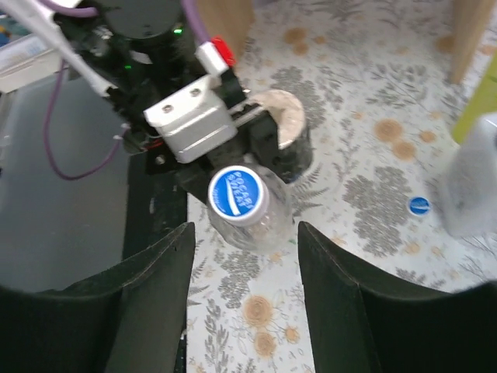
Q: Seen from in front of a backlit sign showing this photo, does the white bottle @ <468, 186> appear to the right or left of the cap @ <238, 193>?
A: Right.
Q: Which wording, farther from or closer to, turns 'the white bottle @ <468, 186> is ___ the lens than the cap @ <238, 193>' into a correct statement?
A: Farther from.
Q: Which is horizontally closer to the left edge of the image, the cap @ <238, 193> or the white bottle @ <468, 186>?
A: The cap.
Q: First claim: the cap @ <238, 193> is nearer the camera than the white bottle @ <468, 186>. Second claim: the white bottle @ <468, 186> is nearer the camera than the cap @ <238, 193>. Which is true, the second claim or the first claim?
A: The first claim.
